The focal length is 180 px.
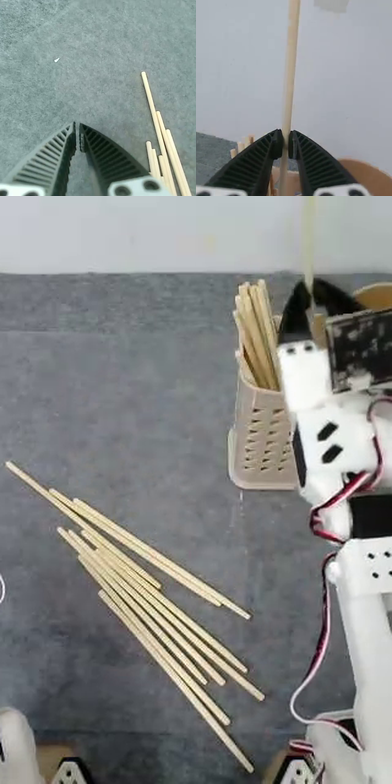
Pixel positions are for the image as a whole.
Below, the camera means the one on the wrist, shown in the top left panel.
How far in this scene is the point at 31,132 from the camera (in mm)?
185

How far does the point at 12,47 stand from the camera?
7.90 inches

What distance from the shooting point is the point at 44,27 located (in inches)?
8.62

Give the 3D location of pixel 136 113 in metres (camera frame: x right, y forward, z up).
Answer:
(0.047, 0.230, -0.019)

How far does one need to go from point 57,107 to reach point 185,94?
17.8 centimetres

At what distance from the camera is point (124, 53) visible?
9.74 inches

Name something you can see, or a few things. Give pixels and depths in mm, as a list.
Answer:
- loose chopsticks [160, 130]: 233 mm
- grey tabletop [22, 49]: 204 mm

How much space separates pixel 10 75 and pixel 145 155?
177mm

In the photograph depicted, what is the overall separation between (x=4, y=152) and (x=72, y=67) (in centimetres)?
11.4

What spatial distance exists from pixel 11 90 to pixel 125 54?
0.483 feet

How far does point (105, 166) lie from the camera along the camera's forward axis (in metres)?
0.090

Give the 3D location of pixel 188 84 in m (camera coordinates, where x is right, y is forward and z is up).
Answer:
(0.128, 0.269, 0.019)

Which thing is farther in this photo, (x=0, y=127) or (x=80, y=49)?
(x=80, y=49)

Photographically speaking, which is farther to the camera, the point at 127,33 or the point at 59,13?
the point at 127,33

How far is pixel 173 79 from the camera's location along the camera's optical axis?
0.263 meters

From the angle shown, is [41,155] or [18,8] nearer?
[41,155]

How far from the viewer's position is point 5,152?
6.82 inches

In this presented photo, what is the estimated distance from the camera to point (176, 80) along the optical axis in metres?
0.264
